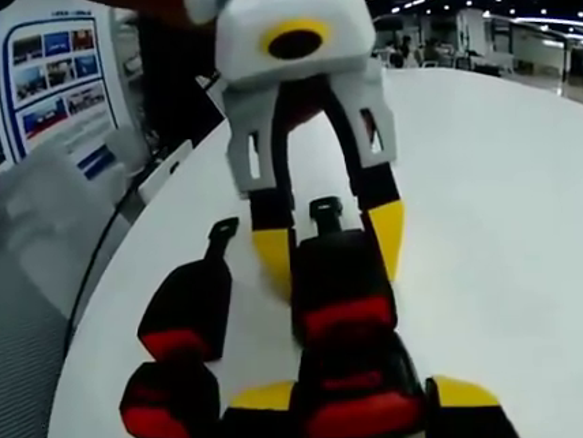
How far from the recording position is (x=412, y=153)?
0.324 metres

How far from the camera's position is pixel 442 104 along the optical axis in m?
0.540

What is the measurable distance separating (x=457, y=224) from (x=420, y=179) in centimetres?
8.4

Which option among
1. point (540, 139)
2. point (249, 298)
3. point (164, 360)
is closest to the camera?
point (164, 360)

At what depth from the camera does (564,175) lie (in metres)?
0.215

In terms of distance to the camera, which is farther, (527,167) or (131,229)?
(131,229)

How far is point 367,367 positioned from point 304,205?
0.618 ft

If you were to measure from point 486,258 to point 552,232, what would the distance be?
7.4 cm

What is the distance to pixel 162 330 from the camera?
139mm

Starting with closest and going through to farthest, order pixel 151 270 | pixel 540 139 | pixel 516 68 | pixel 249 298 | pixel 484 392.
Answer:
pixel 484 392 < pixel 249 298 < pixel 151 270 < pixel 540 139 < pixel 516 68

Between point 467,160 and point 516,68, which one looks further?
point 516,68

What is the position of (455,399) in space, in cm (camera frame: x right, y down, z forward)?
(5.1, 5.8, 6.8)

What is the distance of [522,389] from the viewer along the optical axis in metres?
0.081

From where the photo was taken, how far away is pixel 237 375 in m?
0.138

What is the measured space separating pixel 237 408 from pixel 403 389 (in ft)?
0.196

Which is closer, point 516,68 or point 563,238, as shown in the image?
point 563,238

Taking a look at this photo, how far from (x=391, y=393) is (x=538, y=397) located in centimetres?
7.7

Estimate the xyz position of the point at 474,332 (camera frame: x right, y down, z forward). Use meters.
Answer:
(0.092, 0.057, 0.117)

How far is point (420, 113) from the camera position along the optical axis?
0.485 m

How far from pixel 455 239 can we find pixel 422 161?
0.147 meters

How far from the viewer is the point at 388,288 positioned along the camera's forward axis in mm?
125

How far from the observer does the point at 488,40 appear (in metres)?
3.964

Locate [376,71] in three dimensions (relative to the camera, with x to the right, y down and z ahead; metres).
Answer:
(0.043, -0.085, 0.143)
